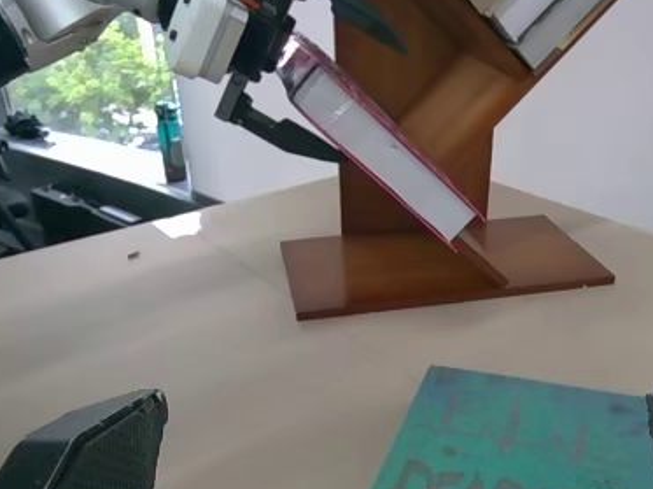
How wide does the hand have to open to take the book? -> roughly 1.3 inches
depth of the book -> roughly 16.4 inches
